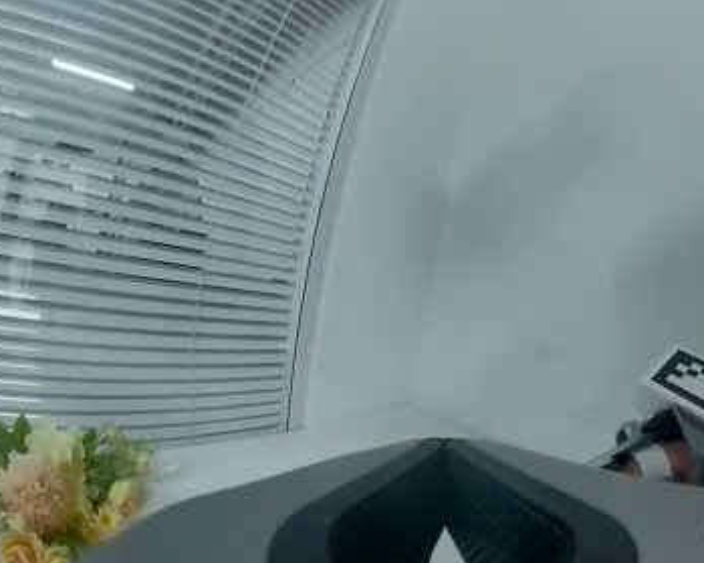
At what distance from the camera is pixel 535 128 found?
53.1 centimetres

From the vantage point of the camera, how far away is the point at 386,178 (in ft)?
1.962

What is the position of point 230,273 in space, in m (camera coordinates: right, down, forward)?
(-0.190, -0.013, 0.492)

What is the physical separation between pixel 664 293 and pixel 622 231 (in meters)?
0.133

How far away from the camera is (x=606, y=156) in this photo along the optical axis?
1.341 feet

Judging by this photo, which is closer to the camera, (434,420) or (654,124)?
(654,124)

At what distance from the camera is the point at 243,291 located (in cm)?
50.5

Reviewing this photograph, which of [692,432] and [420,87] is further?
[420,87]

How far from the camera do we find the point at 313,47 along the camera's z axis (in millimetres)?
500

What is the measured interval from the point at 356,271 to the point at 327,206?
13.0 centimetres

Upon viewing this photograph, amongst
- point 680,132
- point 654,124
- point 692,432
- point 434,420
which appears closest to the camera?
point 692,432

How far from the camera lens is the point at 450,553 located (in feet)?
0.827

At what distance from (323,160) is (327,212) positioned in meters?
0.099

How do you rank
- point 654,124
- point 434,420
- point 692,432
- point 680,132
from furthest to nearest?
point 434,420 → point 654,124 → point 680,132 → point 692,432

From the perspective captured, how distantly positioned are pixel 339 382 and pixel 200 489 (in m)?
0.308

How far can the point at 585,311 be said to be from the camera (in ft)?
1.379

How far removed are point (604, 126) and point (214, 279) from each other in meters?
0.742

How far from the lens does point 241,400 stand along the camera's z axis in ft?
1.684

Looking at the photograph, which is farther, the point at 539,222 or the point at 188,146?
the point at 539,222

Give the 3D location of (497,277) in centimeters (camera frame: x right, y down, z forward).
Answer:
(29.3, -0.9, 57.1)

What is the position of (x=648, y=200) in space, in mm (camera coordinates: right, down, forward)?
(486, -148, 344)

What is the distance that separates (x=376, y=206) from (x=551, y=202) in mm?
349

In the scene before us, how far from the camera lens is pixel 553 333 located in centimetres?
46.3
